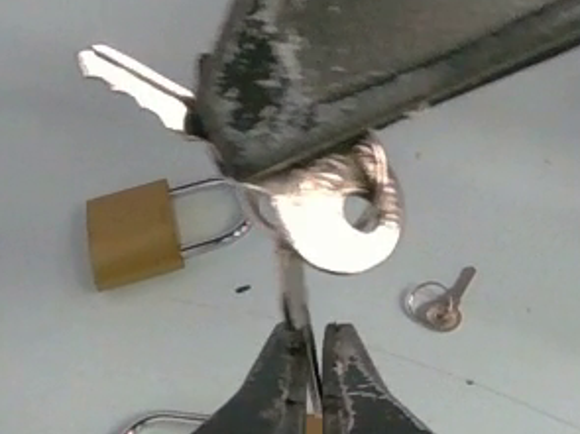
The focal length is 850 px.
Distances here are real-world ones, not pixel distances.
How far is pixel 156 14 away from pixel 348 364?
576 mm

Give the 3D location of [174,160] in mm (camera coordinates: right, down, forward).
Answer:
(-73, -36, 544)

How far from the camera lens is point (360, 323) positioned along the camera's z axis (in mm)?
440

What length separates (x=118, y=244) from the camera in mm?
485

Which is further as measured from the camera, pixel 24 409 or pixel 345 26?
pixel 24 409

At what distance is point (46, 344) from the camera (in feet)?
1.531

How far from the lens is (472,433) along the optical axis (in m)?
0.388

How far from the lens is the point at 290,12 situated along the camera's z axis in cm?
10.3

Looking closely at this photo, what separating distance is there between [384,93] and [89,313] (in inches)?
15.69

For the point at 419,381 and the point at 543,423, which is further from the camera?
the point at 419,381

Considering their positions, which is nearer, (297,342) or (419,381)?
(297,342)

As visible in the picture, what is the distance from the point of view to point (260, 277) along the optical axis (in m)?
0.471

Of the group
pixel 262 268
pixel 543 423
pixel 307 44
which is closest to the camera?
pixel 307 44

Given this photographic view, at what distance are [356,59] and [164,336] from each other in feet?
1.212

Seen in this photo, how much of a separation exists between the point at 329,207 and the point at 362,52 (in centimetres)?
2.0

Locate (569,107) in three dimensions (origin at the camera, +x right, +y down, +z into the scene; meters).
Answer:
(0.172, -0.067, 0.513)

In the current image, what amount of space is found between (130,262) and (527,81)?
0.892 ft

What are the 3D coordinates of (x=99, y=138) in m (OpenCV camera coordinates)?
(-0.127, -0.052, 0.573)

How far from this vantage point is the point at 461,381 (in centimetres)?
40.6

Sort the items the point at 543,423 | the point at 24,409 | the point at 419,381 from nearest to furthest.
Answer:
the point at 543,423
the point at 419,381
the point at 24,409

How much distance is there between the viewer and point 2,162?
0.575m

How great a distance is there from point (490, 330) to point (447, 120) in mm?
155

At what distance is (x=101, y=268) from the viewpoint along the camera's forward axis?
47.8cm
